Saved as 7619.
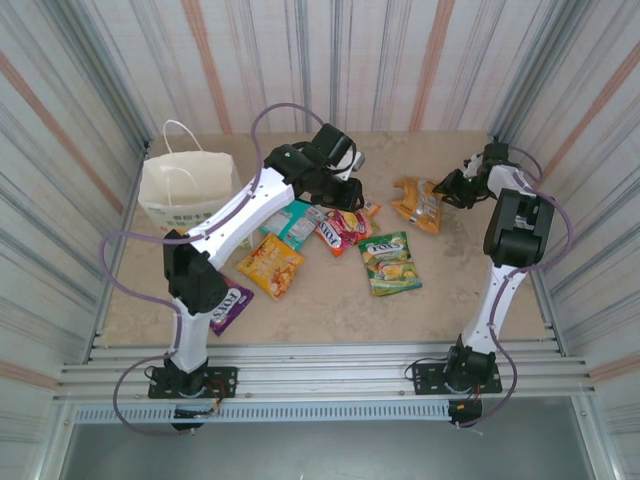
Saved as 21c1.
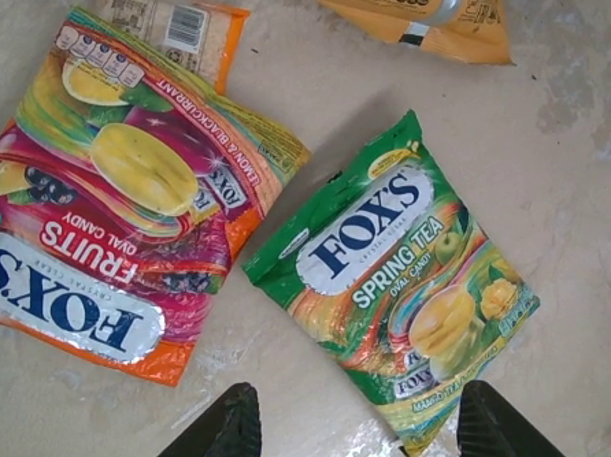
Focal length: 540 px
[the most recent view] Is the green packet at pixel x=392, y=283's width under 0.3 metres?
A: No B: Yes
B
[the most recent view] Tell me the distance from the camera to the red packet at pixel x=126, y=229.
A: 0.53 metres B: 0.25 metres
B
